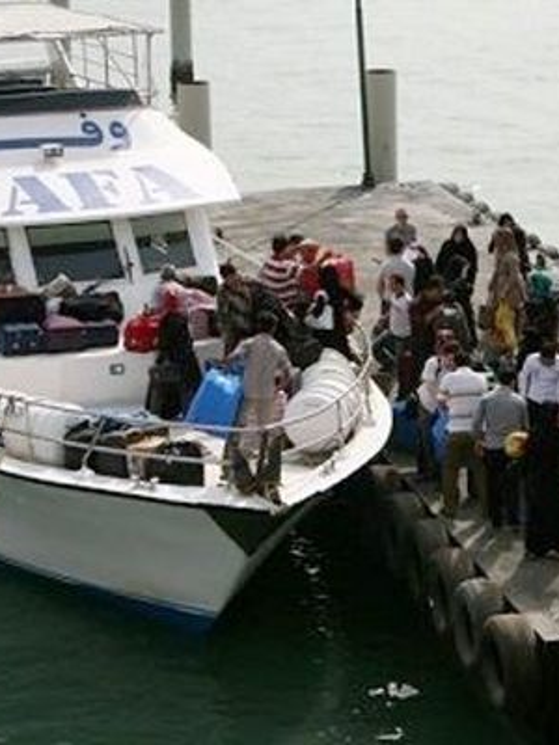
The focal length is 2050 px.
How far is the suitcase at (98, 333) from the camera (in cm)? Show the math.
Edge pixels: (81, 334), (120, 334)
Physical size ≈ 31.5 cm
Apparent size = 120 - 81 = 39 px
Depth = focal length · physical size / apparent size = 2050 · 31.5 / 39 = 1655.8 cm
